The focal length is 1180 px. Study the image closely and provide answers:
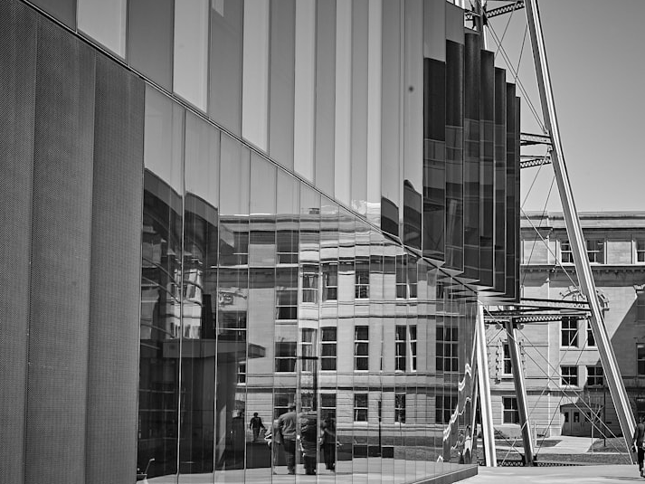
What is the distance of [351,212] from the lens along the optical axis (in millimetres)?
19461

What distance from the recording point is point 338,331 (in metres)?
18.6

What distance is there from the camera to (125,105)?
1124 centimetres

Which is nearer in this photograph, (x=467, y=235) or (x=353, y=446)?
(x=353, y=446)

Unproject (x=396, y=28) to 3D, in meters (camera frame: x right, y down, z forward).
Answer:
(1.47, -4.22, 23.34)

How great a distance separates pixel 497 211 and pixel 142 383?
22.6 m

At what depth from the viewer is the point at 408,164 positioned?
78.3 ft

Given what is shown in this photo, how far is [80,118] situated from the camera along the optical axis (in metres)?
10.3

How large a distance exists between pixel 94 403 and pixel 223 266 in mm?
3446

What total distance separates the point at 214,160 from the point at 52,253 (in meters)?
3.88

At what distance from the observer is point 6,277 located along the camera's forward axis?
8.92 meters

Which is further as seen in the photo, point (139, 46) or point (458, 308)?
point (458, 308)

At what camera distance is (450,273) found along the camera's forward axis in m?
28.4

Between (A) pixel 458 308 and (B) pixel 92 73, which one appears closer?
(B) pixel 92 73

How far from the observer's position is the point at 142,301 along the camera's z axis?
11.4 m

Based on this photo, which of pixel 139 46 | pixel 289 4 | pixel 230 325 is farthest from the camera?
pixel 289 4

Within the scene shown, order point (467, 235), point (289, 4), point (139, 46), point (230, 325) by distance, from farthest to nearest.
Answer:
point (467, 235), point (289, 4), point (230, 325), point (139, 46)

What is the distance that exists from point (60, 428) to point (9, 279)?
1.51m

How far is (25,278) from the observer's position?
924cm

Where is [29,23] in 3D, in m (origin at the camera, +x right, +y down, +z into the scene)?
(-2.34, -1.74, 9.45)

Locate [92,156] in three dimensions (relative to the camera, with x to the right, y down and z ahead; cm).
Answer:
(-206, -77, 1056)

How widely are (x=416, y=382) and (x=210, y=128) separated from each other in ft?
40.0

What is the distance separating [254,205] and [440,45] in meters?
13.4
